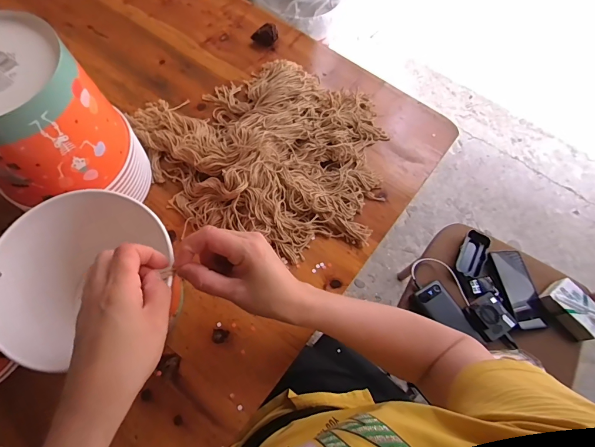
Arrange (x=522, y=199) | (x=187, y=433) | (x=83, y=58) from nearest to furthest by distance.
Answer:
(x=187, y=433)
(x=83, y=58)
(x=522, y=199)

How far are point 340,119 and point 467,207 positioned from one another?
97.3 cm

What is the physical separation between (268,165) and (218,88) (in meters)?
0.186

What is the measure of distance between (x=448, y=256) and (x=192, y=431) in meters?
0.631

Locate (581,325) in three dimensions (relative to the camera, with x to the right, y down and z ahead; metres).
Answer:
(0.559, 0.202, 0.733)

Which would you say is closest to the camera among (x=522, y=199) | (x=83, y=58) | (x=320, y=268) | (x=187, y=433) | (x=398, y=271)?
(x=187, y=433)

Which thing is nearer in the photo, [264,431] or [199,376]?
[199,376]

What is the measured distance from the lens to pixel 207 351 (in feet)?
1.345

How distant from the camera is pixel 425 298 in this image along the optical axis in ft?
2.392

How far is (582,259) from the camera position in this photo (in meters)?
1.273

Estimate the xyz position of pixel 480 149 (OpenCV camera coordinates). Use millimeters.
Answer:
(710, -286, 1423)

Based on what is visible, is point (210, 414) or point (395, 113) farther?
point (395, 113)

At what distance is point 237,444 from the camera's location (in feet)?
1.602

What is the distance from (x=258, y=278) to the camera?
0.308 meters

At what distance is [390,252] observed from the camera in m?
1.231

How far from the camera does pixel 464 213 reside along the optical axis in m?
1.305

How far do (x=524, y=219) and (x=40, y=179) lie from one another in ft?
4.689

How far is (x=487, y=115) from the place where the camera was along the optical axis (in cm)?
149.2

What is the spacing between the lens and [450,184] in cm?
136.8

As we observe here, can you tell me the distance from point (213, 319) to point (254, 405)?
10.9 cm

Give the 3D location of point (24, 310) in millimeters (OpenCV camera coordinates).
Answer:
(-260, 83, 314)

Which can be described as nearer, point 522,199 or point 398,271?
point 398,271

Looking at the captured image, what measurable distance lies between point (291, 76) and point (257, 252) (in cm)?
33.3
